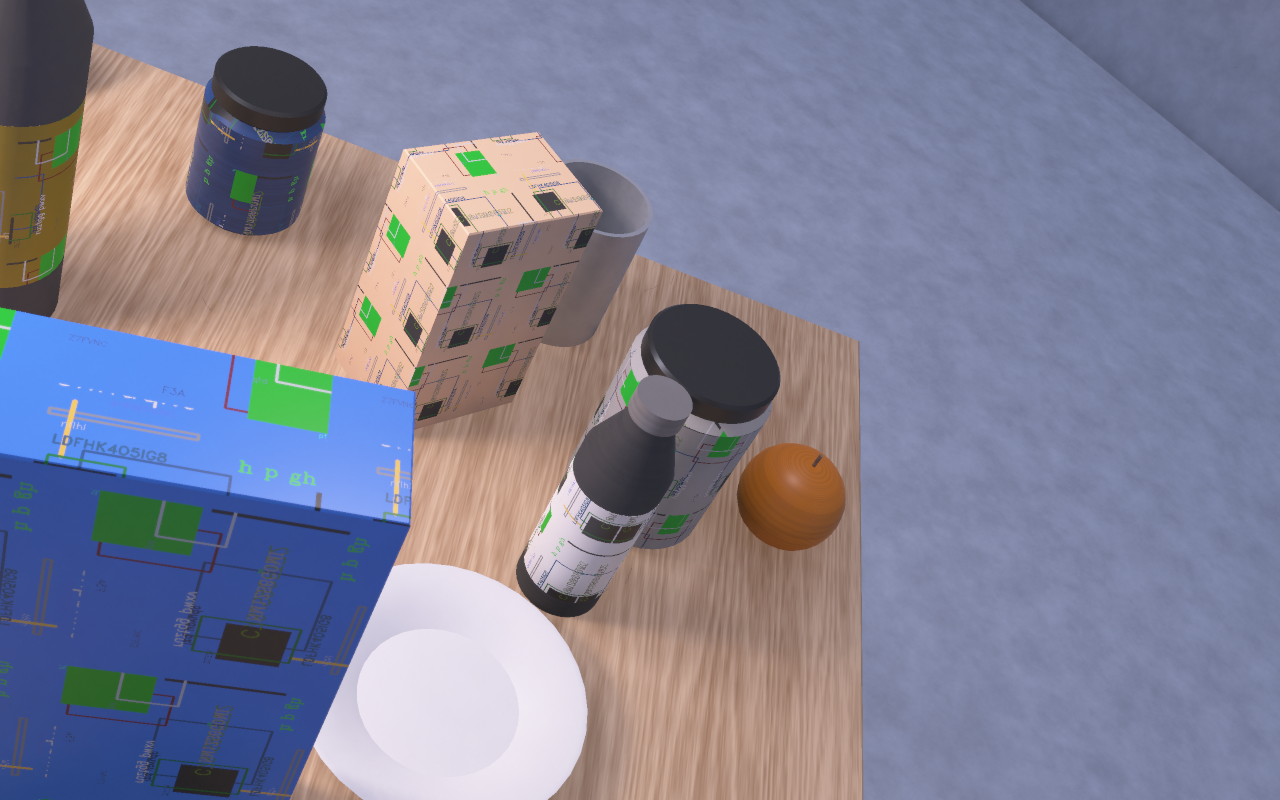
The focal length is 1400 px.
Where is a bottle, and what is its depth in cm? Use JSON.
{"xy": [604, 500], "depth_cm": 72.1}
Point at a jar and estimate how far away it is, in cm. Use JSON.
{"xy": [256, 140], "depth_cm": 83.8}
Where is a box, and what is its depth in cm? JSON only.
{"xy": [466, 272], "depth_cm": 74.6}
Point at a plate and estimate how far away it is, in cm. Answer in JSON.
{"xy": [455, 695], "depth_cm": 72.6}
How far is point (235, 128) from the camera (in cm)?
83.6
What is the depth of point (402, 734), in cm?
69.9
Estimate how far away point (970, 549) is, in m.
1.92
